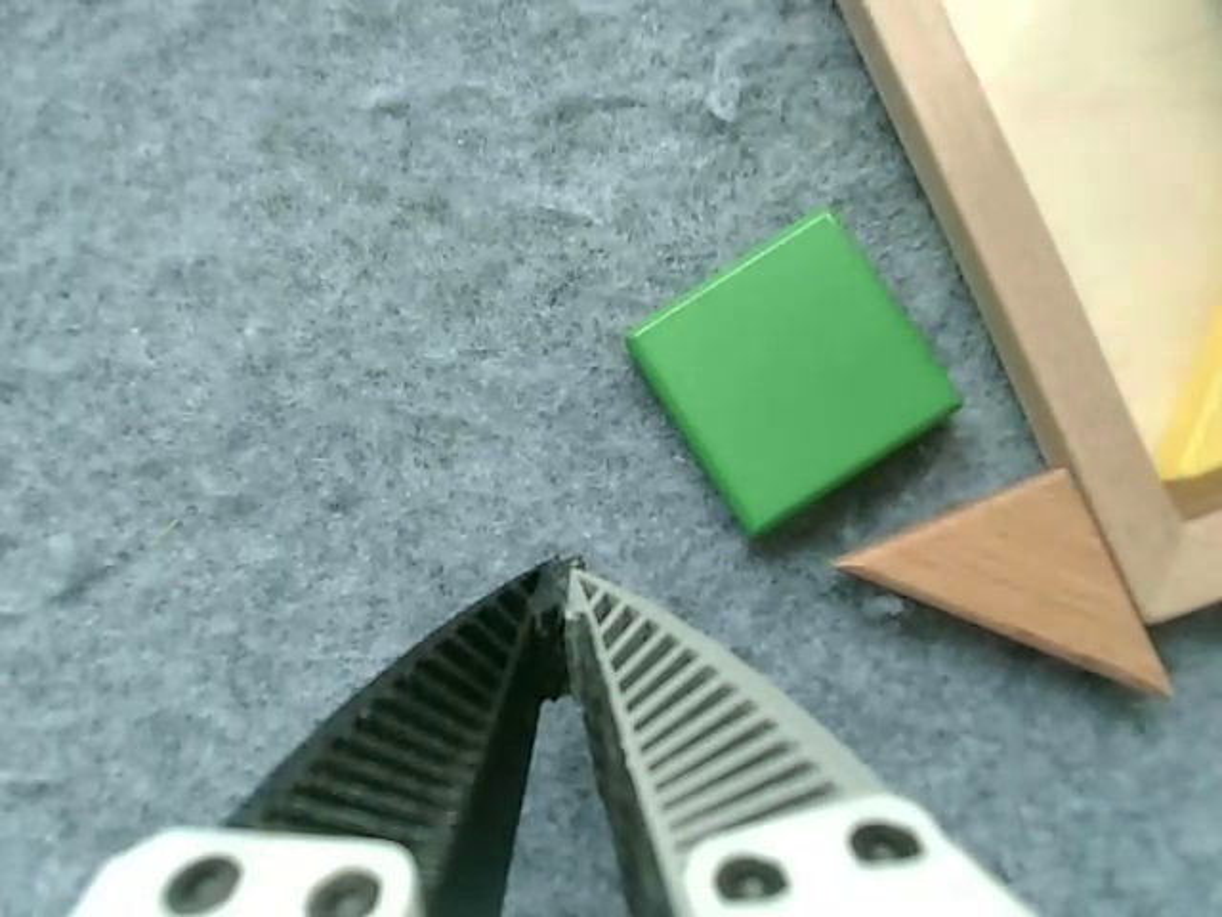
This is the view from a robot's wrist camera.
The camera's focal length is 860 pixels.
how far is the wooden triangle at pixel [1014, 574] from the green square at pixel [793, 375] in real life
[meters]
0.040 meters.
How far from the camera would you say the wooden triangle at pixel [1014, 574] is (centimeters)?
11.7 centimeters.
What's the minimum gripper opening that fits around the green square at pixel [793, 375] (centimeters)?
3.5 centimeters.
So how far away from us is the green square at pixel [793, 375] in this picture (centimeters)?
12.2 centimeters.
